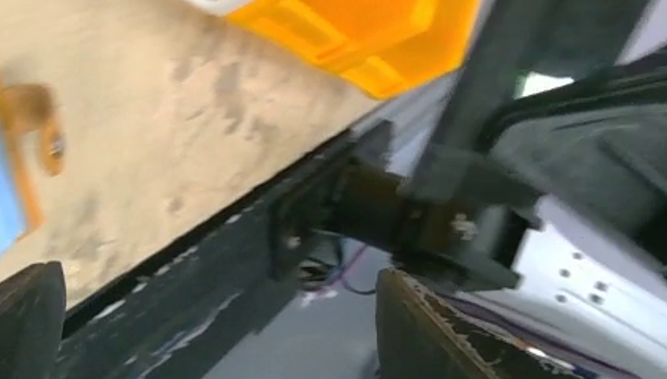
I need to know which is nearer the camera, the surface at column 37, row 3 or the surface at column 431, row 242. the surface at column 37, row 3
Estimate the camera's range to the surface at column 281, row 135. 18.5 inches
What's the camera depth reading for the surface at column 298, row 310? 23.5 inches
Say the depth of the surface at column 22, row 139. 10.2 inches
Which is nearest the camera out of the surface at column 661, row 262 and the surface at column 563, row 243? the surface at column 661, row 262
Length of the straight line joining the surface at column 22, row 139 and the surface at column 431, row 242? 12.2 inches
